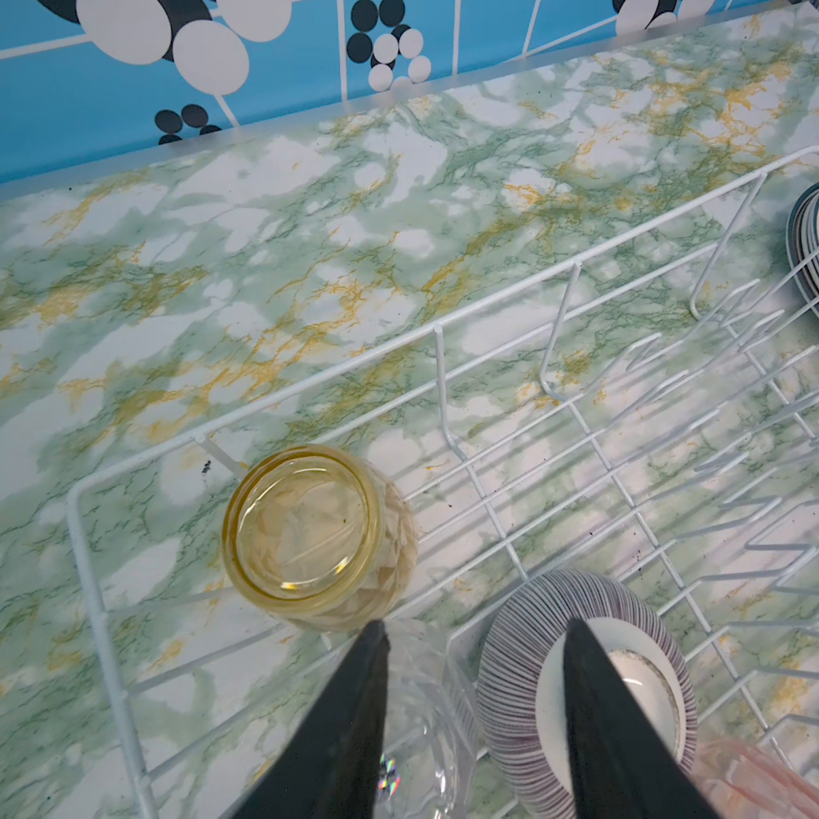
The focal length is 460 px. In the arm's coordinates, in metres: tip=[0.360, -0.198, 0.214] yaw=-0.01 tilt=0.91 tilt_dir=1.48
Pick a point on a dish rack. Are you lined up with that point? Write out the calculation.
Dish rack: pixel (633, 422)
Going straight down, the gripper lands at: (434, 622)
Error right in the image ≈ 0.143 m
Error up in the image ≈ 0.123 m
Image right, in the arm's axes = (cos(yaw), sin(yaw)) = (cos(-0.01), sin(-0.01)) = (1.000, -0.010)
Image up, in the arm's axes = (-sin(yaw), cos(yaw)) = (0.010, 1.000)
Move = error right × image right + error up × image up = 0.143 × (1.000, -0.010) + 0.123 × (0.010, 1.000) = (0.144, 0.122) m
New position = tip + move = (0.360, -0.198) + (0.144, 0.122) = (0.504, -0.076) m
Length of the move = √(0.144² + 0.122²) = 0.189 m
Lined up (within 0.02 m)? 0.189 ≥ 0.02, so no
